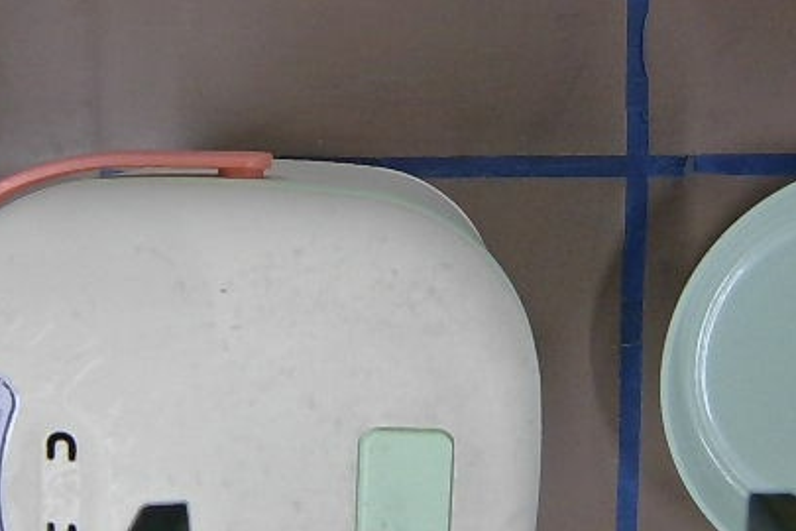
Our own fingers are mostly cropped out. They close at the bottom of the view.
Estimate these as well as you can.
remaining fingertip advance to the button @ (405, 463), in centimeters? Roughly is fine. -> 9 centimeters
